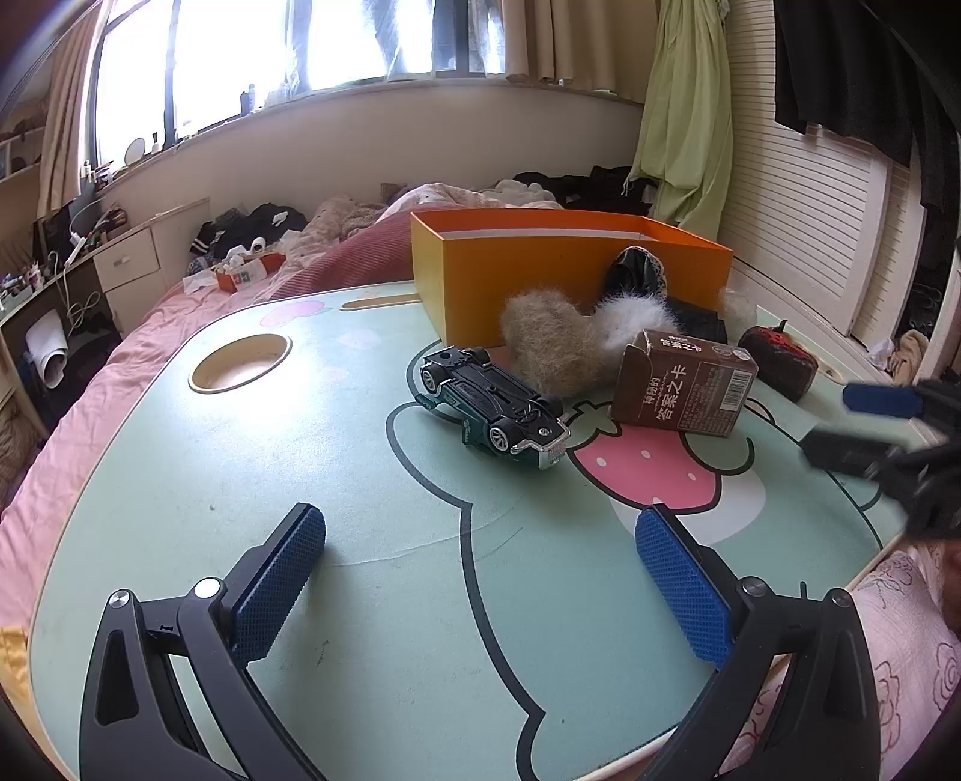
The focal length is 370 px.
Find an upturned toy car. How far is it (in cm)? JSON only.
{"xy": [493, 405], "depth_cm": 13.6}
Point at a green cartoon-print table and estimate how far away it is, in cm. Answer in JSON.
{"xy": [270, 480], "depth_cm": 13.2}
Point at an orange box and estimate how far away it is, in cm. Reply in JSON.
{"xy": [571, 270], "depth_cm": 20.9}
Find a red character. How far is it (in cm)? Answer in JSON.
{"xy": [778, 360], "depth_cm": 18.1}
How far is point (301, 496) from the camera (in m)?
0.127
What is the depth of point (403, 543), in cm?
11.3
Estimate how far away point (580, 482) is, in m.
0.136
